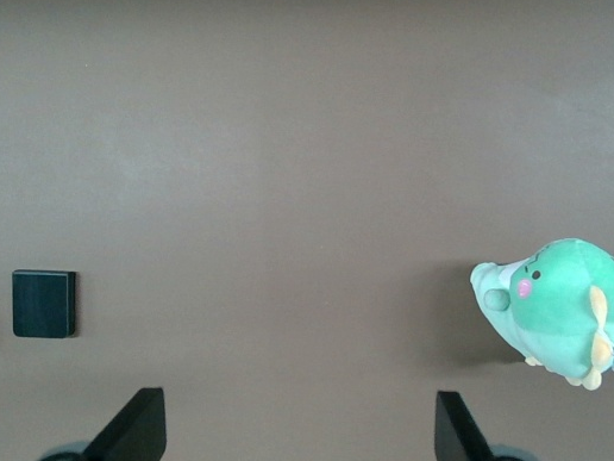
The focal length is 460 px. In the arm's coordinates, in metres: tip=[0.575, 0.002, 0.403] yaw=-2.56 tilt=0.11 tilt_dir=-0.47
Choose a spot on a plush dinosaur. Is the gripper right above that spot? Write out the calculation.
Plush dinosaur: at (558, 311)
Spot straight below the gripper: (340, 274)
Offset right in the picture ≈ 0.191 m
Offset up in the picture ≈ -0.015 m
Picture right, in the arm's axes = (cos(yaw), sin(yaw)) = (cos(-2.56), sin(-2.56)) = (-0.836, -0.549)
Picture up, in the arm's axes = (-sin(yaw), cos(yaw)) = (0.549, -0.836)
Move = offset right * picture right + offset up * picture up = 0.191 * (-0.836, -0.549) + (-0.015) * (0.549, -0.836) = (-0.168, -0.092) m
Goal = tip + move = (0.575, 0.002) + (-0.168, -0.092) = (0.407, -0.090) m
Distance to move = sqrt((-0.168)^2 + (-0.092)^2) = 0.192 m
Lined up (within 0.02 m)? 0.192 >= 0.02, so no
